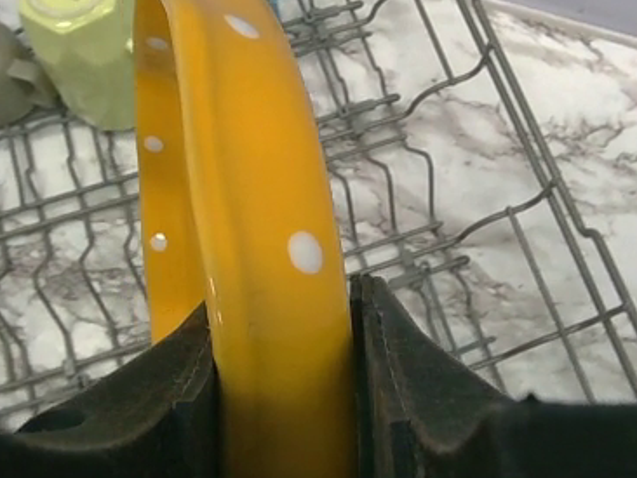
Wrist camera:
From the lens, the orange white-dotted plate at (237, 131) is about 11.0 cm away.
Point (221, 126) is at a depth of 10.9 cm.
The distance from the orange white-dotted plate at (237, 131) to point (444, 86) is 38.5 cm.
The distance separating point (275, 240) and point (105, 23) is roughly 33.5 cm.
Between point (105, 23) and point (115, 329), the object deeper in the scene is point (115, 329).
